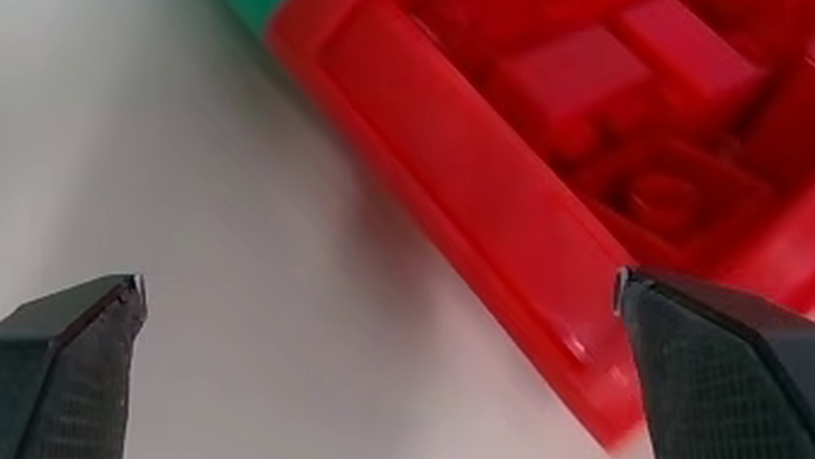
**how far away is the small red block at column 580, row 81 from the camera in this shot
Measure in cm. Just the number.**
20.4

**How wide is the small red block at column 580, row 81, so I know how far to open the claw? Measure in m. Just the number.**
0.022

